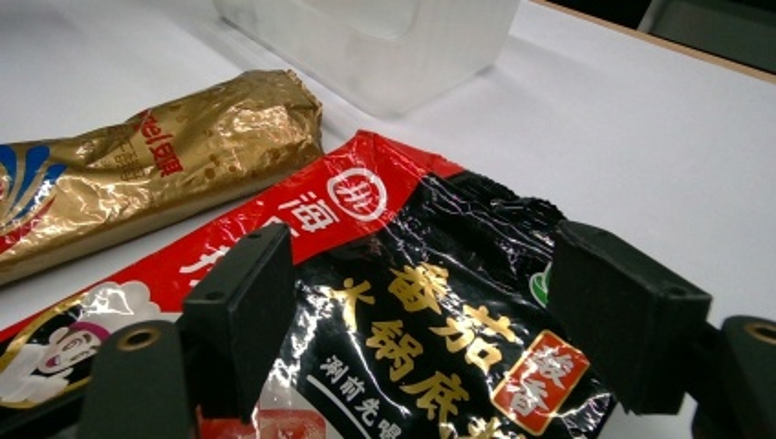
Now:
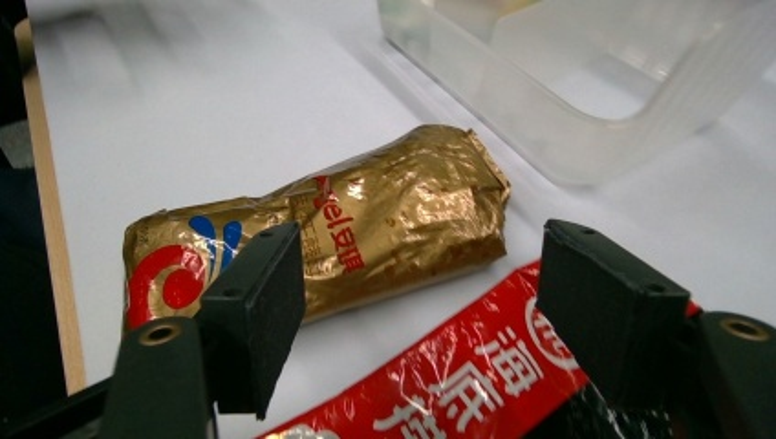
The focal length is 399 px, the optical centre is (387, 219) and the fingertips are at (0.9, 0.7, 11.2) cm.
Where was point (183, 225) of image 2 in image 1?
out of view
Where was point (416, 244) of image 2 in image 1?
[234, 149]
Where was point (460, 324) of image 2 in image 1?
[267, 194]
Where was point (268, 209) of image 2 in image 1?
[83, 137]
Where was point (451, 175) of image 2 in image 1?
[267, 97]
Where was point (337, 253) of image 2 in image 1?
[156, 162]
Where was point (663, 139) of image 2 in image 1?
[449, 71]
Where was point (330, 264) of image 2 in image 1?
[148, 170]
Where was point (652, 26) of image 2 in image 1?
out of view
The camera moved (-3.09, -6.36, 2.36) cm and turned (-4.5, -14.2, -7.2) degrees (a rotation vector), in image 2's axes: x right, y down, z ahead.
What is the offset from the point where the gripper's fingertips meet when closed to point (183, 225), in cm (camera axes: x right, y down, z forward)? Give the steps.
In image 1: out of view, so can't triangulate
Estimated depth ≈ 17.5 cm
Right of the camera = (x - centre x) × depth / focal length = (183 - 387) × 17.5 / 399 = -8.9 cm
Down from the camera = (y - centre y) × depth / focal length = (225 - 219) × 17.5 / 399 = 0.3 cm
Offset = (right, down, depth) - fingertips = (-8.9, 0.3, 17.5) - (0.9, 0.7, 11.2) = (-9.8, -0.4, 6.3) cm
Between the fingers? no
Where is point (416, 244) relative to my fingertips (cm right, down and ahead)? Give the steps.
In image 1: (234, 149)
Lens distortion: small
With the camera's turn undone = (234, 149) rotated by (4.5, 14.2, 7.2) degrees = (349, 109)
Parallax in y = 109 - 244 = -135 px
Pixels from centre = 109 - 219 = -110 px
Depth = (focal length × move down - pixels from centre × move ahead) / parallax = (399 × (-6.36) - (-110) × 2.36) / (-135) = (-2537.64 - (-259.6)) / (-135) = -2278.04 / (-135) = 16.9 cm
Right of the camera = (x - centre x) × depth / focal length = (416 - 387) × 16.9 / 399 = 1.2 cm
Down from the camera = (y - centre y) × depth / focal length = (244 - 219) × 16.9 / 399 = 1.1 cm
Offset = (right, down, depth) - fingertips = (1.2, 1.1, 16.9) - (0.9, 0.7, 11.2) = (0.3, 0.4, 5.7) cm
Between the fingers? no
